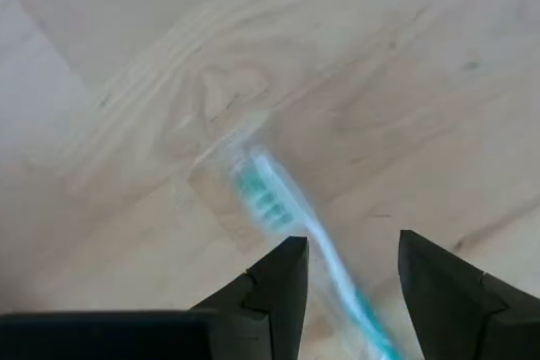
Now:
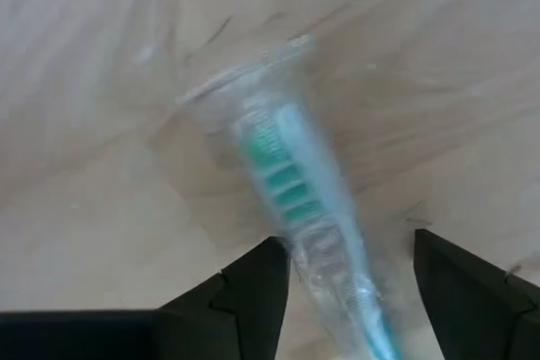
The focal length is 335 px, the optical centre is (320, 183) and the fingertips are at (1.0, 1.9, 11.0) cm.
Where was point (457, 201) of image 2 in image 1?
[406, 198]
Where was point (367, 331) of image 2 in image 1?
[348, 308]
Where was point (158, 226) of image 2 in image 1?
[196, 237]
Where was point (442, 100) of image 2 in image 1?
[384, 131]
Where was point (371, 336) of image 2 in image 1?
[352, 312]
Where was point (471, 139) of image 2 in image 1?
[408, 154]
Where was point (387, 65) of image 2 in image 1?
[344, 112]
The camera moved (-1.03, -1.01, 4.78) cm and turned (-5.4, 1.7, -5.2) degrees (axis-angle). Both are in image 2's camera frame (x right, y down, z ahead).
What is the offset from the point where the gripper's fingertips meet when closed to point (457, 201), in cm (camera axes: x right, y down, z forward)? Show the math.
Match in image 1: (406, 198)
Lens distortion: small
Without the rotation = (406, 198) rotated by (5.4, -1.7, 5.2) degrees = (395, 174)
Disparity in x = 395 - 457 = -62 px
Pixels from centre = 395 - 320 = 75 px
Depth = (focal length * move right - pixels from centre * move ahead) / disparity = (335 * (-1.03) - 75 * 4.78) / (-62) = (-345.05 - 358.5) / (-62) = -703.55 / (-62) = 11.3 cm
Right of the camera = (x - centre x) * depth / focal length = (457 - 320) * 11.3 / 335 = 4.6 cm
Down from the camera = (y - centre y) * depth / focal length = (201 - 183) * 11.3 / 335 = 0.6 cm
Offset = (right, down, depth) - fingertips = (4.6, 0.6, 11.3) - (1.0, 1.9, 11.0) = (3.6, -1.3, 0.3) cm
If I closed now, would that point be between the fingertips? maybe
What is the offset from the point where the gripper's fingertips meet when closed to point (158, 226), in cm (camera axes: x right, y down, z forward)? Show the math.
Match in image 1: (196, 237)
Lens distortion: small
Without the rotation = (196, 237) rotated by (5.4, -1.7, 5.2) degrees = (183, 194)
Disparity in y = 194 - 226 = -32 px
Pixels from centre = 194 - 183 = 11 px
Depth = (focal length * move down - pixels from centre * move ahead) / disparity = (335 * (-1.01) - 11 * 4.78) / (-32) = (-338.35 - 52.58) / (-32) = -390.93 / (-32) = 12.2 cm
Right of the camera = (x - centre x) * depth / focal length = (158 - 320) * 12.2 / 335 = -5.9 cm
Down from the camera = (y - centre y) * depth / focal length = (226 - 183) * 12.2 / 335 = 1.6 cm
Offset = (right, down, depth) - fingertips = (-5.9, 1.6, 12.2) - (1.0, 1.9, 11.0) = (-6.9, -0.3, 1.2) cm
If I closed now, would that point be between the fingertips? no
